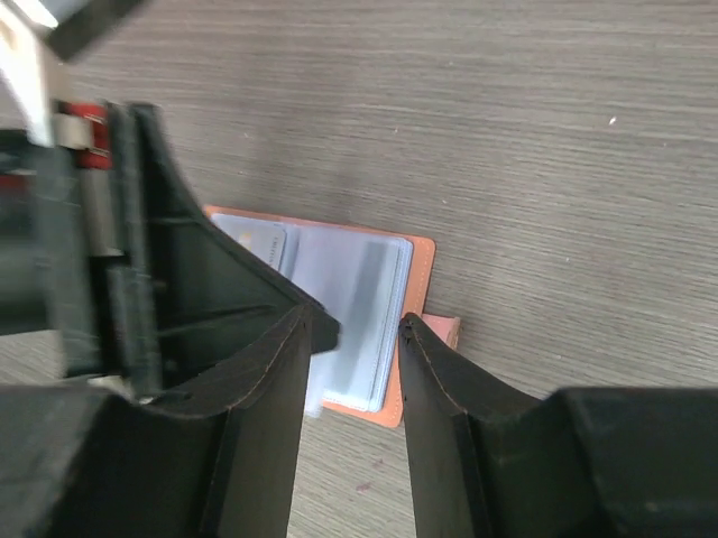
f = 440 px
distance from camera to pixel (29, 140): 13 centimetres
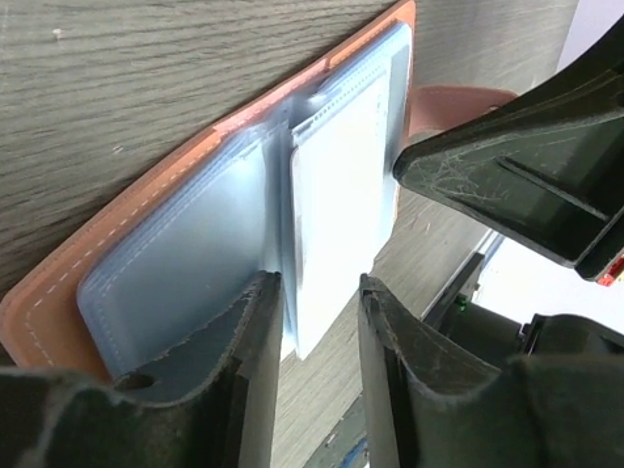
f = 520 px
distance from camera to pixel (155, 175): 10 centimetres
